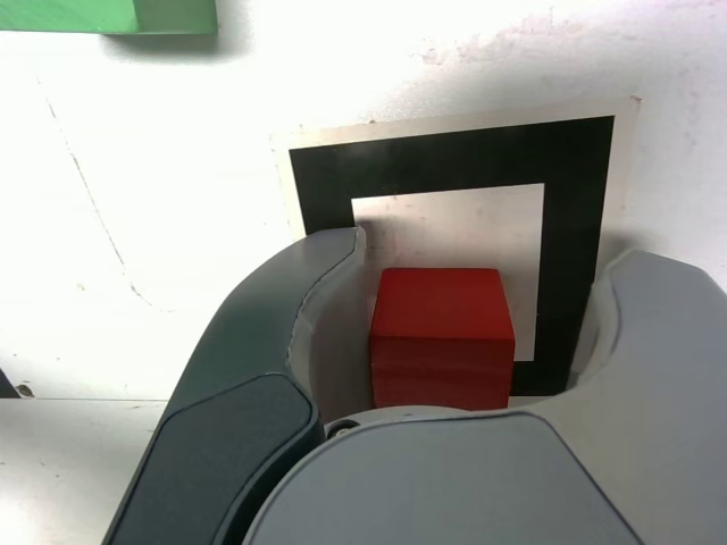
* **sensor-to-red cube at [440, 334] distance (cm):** 12.2
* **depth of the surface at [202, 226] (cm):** 16.2
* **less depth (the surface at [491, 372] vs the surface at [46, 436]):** surface at [491, 372]
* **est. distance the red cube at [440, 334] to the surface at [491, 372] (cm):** 1.8
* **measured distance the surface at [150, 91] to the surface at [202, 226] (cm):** 4.7
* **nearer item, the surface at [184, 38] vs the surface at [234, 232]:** surface at [184, 38]
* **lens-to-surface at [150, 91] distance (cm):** 14.1
